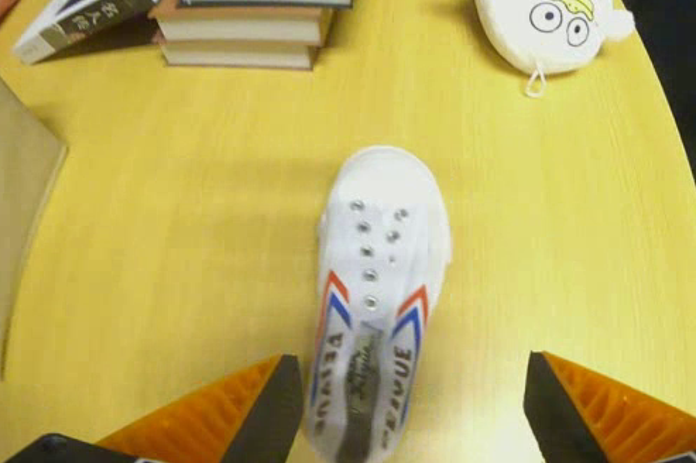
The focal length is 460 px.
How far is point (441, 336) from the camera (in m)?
0.31
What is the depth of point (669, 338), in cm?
31.0
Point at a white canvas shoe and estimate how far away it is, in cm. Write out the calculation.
Location: (374, 299)
Opposite edges: (321, 306), (429, 314)
Apparent size = √((429 - 321)² + (314 - 306)²) = 108 px
Actual size ≈ 6.6 cm
Depth = focal length × actual size / apparent size = 460 × 6.6 / 108 = 28.1 cm
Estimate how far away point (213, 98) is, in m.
0.41
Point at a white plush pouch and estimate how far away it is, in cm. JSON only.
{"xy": [549, 11], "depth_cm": 38.3}
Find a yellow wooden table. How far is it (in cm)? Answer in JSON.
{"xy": [208, 226], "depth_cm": 34.2}
